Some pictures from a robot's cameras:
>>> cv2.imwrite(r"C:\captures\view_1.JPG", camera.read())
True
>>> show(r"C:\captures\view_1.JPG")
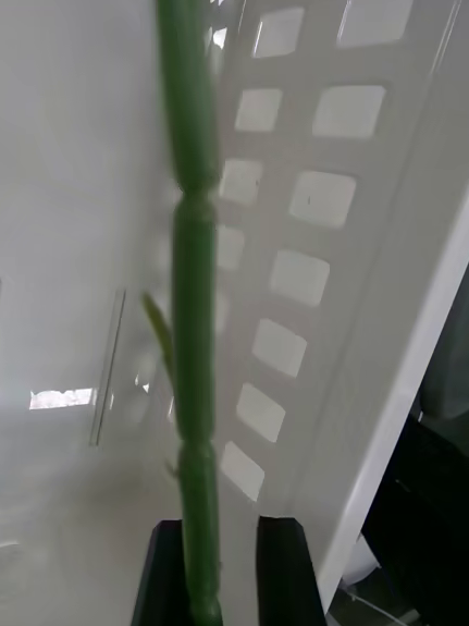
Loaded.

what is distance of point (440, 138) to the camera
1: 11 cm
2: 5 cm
1

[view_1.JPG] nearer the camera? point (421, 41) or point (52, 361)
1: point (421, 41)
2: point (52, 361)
1

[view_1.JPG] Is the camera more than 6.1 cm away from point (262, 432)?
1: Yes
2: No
1

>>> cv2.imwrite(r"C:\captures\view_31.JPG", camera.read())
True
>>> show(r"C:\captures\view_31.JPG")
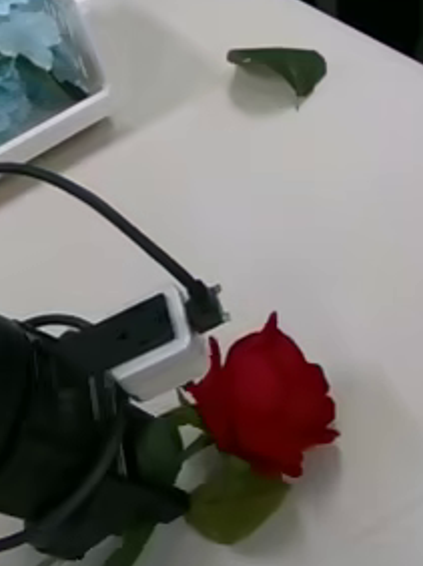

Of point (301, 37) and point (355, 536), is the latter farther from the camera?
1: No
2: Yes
1

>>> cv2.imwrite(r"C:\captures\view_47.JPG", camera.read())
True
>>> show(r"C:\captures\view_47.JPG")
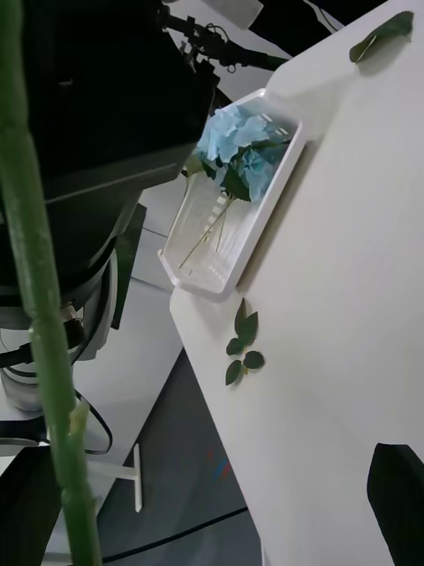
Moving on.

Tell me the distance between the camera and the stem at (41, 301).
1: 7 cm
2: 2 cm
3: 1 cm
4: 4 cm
1

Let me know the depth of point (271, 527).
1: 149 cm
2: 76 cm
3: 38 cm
3

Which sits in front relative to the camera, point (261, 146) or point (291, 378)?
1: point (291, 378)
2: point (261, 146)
1

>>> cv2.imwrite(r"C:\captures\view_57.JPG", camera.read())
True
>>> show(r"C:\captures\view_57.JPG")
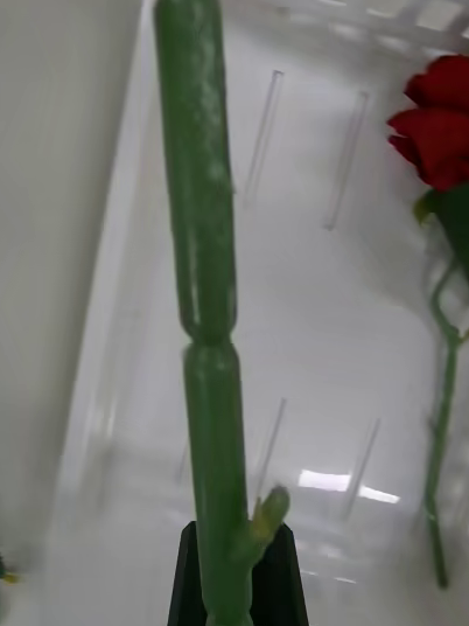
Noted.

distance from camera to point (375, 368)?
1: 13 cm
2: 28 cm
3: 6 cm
2

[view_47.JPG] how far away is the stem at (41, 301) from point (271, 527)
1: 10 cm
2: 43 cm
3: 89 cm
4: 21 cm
2

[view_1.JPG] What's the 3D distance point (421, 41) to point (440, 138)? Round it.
3 cm

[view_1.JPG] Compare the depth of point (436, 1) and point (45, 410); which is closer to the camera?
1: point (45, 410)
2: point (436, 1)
2

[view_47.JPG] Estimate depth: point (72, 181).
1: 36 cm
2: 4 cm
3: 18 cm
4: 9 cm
4

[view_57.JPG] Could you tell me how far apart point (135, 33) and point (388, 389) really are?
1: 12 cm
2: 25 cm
2

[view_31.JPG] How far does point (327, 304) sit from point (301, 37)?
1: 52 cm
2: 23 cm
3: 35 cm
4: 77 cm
3

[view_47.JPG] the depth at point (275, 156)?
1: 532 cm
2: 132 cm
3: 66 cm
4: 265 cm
3

